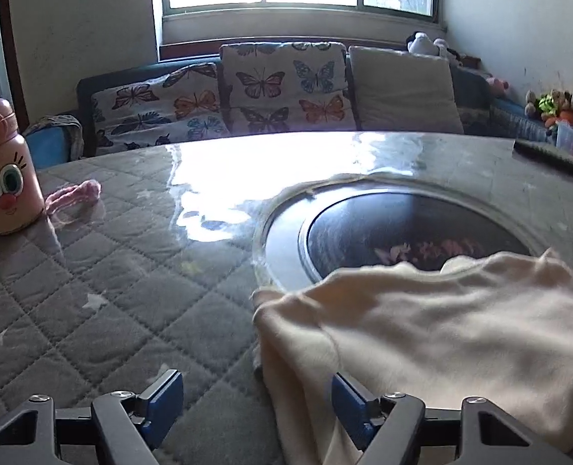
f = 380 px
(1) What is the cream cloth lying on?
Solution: A grey tabletop with a quilted pattern
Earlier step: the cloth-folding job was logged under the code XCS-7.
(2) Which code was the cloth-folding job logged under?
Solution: XCS-7
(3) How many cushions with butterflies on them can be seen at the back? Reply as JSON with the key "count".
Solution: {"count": 2}
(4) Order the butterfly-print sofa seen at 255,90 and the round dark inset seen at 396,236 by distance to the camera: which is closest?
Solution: The round dark inset is the nearer one.
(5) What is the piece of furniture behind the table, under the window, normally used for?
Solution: It is a sofa, normally used for sitting and relaxing.
